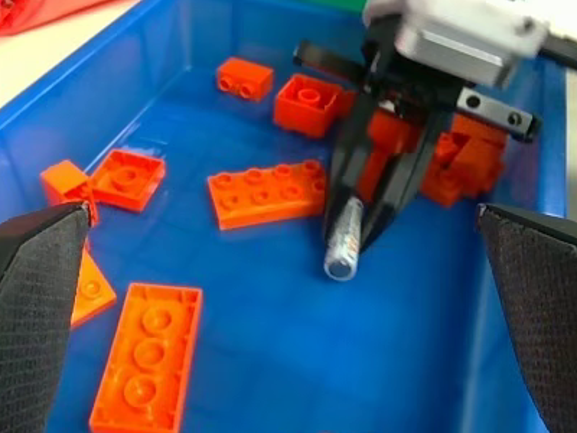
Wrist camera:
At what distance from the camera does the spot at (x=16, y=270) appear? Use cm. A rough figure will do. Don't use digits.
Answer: Seven centimetres.
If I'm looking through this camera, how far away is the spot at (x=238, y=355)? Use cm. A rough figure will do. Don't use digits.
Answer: Twenty-three centimetres.
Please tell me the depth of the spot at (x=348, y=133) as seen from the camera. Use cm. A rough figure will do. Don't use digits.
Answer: Twenty-seven centimetres.
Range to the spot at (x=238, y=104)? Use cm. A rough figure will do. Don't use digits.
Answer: Thirty-five centimetres.
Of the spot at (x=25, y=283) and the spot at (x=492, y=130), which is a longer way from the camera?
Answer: The spot at (x=492, y=130).
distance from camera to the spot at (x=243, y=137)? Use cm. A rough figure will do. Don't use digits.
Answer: Thirty-two centimetres.
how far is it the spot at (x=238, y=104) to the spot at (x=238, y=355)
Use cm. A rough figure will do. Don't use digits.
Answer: Seventeen centimetres.
